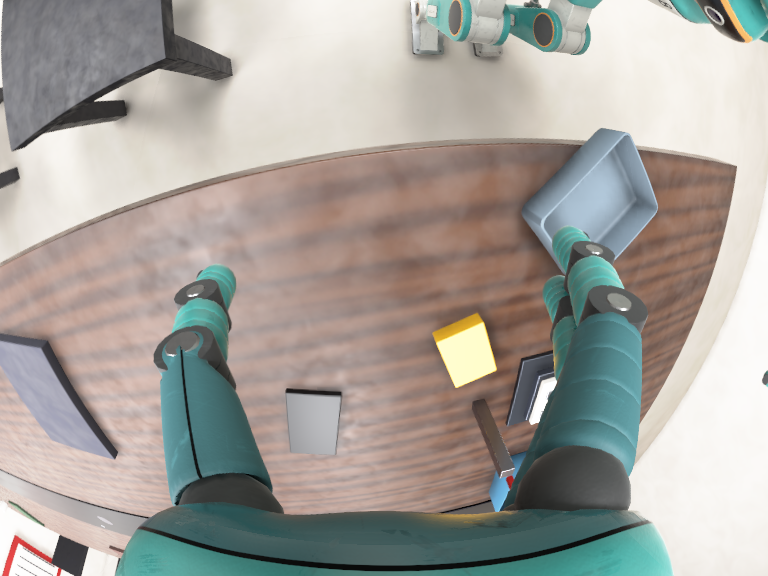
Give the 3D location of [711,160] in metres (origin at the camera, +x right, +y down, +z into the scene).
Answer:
(0.535, -0.208, 0.311)

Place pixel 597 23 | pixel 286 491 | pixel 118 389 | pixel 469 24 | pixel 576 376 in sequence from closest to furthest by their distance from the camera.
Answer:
1. pixel 576 376
2. pixel 118 389
3. pixel 469 24
4. pixel 286 491
5. pixel 597 23

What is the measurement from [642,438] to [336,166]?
418.5 centimetres

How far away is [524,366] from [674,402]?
365.1 cm

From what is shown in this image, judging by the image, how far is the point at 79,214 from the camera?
2.912 feet

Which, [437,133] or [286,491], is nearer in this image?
[286,491]

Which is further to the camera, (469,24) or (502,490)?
(502,490)

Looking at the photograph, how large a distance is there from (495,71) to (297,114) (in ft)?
2.167

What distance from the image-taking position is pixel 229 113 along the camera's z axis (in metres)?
0.849

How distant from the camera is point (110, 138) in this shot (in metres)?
0.789

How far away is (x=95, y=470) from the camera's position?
509 mm

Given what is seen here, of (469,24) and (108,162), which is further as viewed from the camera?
(108,162)

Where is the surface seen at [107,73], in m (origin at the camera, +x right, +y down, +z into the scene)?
(-0.527, -0.409, 0.366)

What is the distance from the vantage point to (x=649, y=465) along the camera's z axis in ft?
9.176

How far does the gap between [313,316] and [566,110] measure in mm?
1179

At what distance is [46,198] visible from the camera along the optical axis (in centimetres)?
81.3

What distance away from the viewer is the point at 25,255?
0.829 feet

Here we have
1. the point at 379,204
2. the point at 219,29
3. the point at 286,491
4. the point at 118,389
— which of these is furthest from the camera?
the point at 219,29

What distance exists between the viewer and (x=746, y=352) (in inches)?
61.84

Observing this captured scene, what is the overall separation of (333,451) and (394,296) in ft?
0.960

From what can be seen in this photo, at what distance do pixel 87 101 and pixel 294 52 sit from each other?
613 mm

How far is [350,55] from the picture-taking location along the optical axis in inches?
32.07

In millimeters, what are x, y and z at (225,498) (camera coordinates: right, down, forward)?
(-27, 36, 43)
